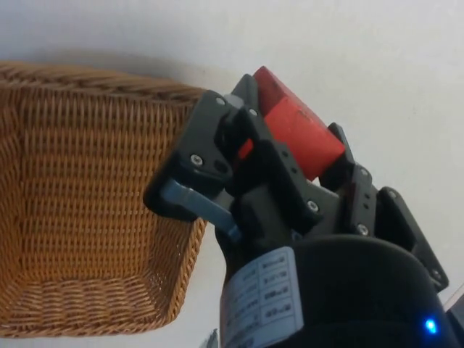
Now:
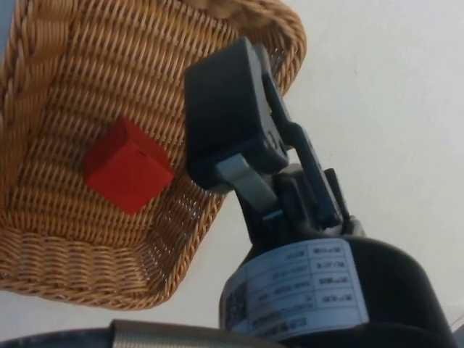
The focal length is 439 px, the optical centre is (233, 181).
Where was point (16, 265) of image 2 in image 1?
[40, 315]
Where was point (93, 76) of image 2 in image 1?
[53, 166]
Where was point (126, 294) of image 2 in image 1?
[138, 321]
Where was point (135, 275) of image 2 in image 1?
[145, 301]
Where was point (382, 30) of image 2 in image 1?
[338, 48]
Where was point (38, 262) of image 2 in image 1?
[58, 307]
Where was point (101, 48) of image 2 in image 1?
[52, 143]
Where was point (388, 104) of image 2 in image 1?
[363, 110]
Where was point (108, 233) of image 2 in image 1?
[113, 269]
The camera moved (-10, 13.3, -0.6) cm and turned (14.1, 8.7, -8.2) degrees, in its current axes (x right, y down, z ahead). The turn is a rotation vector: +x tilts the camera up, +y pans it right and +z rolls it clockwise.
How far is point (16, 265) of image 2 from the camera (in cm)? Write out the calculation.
Match in image 1: (40, 315)
Lens distortion: small
With the camera's turn undone = (40, 315) rotated by (-14.1, -8.7, 8.2) degrees = (-105, 423)
Parallax in y = 423 - 265 = 158 px
Pixels from centre = 423 - 181 = 242 px
Depth = (focal length * move down - pixels from centre * move ahead) / parallax = (439 * 13.3 - 242 * (-0.6)) / 158 = (5838.7 - (-145.2)) / 158 = 5983.9 / 158 = 37.9 cm
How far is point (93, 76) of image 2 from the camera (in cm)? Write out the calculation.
Match in image 1: (53, 166)
Lens distortion: small
With the camera's turn undone = (53, 166) rotated by (-14.1, -8.7, 8.2) degrees = (-38, 245)
Parallax in y = 245 - 76 = 169 px
Pixels from centre = 245 - 181 = 64 px
Depth = (focal length * move down - pixels from centre * move ahead) / parallax = (439 * 13.3 - 64 * (-0.6)) / 169 = (5838.7 - (-38.4)) / 169 = 5877.1 / 169 = 34.8 cm
